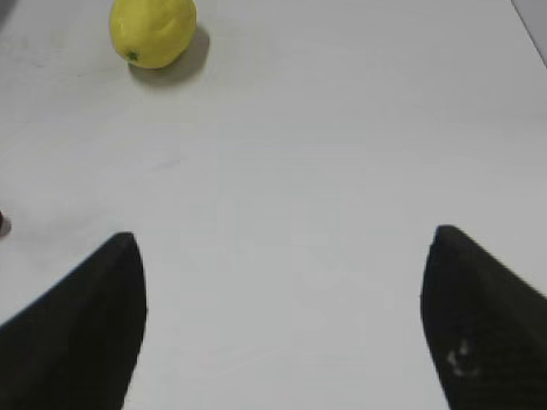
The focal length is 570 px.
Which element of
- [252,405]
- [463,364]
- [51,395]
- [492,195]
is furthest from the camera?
[492,195]

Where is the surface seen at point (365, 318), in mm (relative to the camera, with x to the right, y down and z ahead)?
(54, 66, 338)

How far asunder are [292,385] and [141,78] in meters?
0.252

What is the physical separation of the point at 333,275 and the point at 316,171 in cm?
7.8

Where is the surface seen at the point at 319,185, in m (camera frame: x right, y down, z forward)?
(0.032, -0.013, 0.385)

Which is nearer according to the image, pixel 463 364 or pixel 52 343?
pixel 52 343

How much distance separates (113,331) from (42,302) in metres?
0.016

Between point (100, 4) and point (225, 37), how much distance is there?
0.115 meters

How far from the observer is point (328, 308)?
0.341m

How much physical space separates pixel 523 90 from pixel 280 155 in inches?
7.81

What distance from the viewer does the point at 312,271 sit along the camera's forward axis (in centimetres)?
35.3

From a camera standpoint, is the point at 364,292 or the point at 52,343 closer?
the point at 52,343

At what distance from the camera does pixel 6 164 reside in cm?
39.5

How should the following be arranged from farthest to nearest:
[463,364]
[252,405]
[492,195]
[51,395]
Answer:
[492,195] > [252,405] > [463,364] > [51,395]

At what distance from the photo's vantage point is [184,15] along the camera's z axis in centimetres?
41.4

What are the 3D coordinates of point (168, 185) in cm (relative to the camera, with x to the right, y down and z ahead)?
(-7.0, -1.3, 38.5)

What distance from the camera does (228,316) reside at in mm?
338

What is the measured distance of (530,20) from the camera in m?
0.467

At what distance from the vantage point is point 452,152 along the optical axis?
0.400 m

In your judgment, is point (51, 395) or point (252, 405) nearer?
point (51, 395)

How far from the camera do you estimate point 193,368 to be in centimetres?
32.4

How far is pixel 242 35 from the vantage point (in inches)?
18.14
